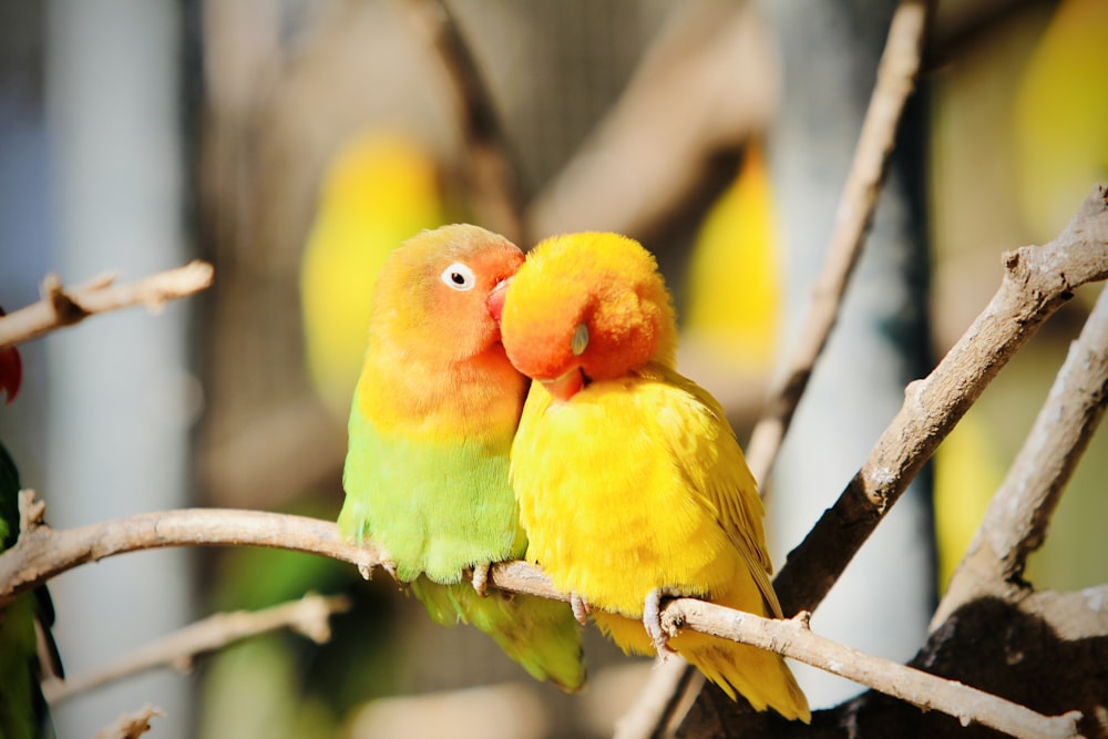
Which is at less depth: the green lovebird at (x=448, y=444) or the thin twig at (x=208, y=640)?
the green lovebird
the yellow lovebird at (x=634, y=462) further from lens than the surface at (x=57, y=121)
no
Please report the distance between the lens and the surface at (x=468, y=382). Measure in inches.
16.1in
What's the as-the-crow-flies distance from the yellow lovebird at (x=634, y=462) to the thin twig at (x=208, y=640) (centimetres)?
19.7cm
